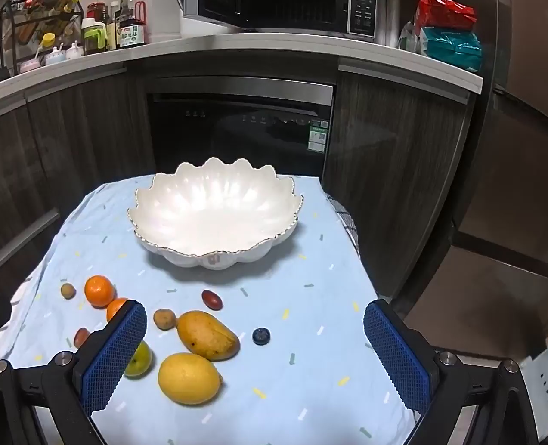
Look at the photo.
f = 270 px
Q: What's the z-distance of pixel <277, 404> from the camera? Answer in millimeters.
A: I'd say 226 millimeters.
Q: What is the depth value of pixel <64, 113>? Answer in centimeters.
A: 49.5 centimeters from the camera.
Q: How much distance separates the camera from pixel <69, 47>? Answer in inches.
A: About 23.4 inches.
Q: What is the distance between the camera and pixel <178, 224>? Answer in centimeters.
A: I'd say 44.9 centimeters.
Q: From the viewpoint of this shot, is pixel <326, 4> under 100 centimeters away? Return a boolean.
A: true
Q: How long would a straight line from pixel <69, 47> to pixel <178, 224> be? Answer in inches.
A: Roughly 34.7 inches.
